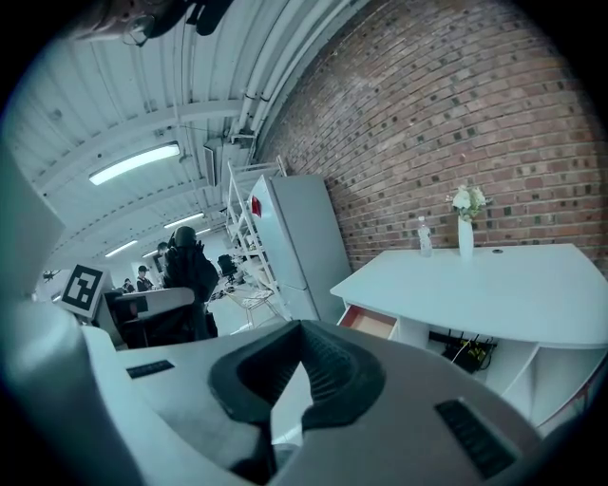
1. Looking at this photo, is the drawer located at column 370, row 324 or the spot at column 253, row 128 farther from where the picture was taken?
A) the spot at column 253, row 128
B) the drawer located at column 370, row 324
A) the spot at column 253, row 128
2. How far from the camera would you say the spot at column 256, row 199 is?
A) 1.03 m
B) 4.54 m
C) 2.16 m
A) 1.03 m
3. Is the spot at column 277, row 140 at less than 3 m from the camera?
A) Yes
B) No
A) Yes
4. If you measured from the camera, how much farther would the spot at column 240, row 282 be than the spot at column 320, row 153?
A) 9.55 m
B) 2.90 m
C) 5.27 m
B) 2.90 m
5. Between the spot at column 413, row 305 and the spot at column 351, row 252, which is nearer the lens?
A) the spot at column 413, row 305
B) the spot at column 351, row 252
A) the spot at column 413, row 305
